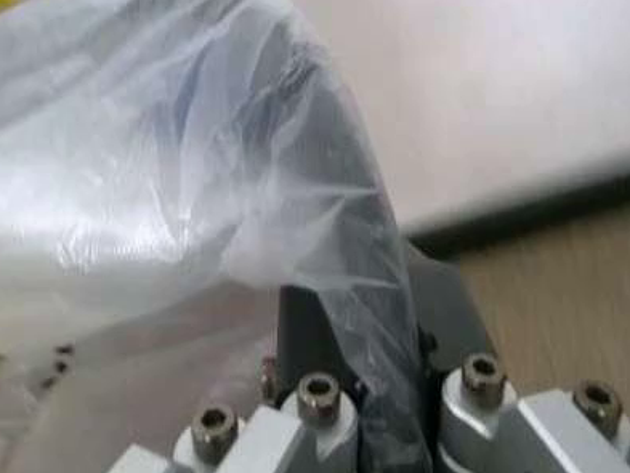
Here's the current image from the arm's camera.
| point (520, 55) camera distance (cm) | 43.5 |
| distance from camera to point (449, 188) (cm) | 50.3 |
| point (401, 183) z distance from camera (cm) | 49.9 |
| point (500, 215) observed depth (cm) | 52.3 |
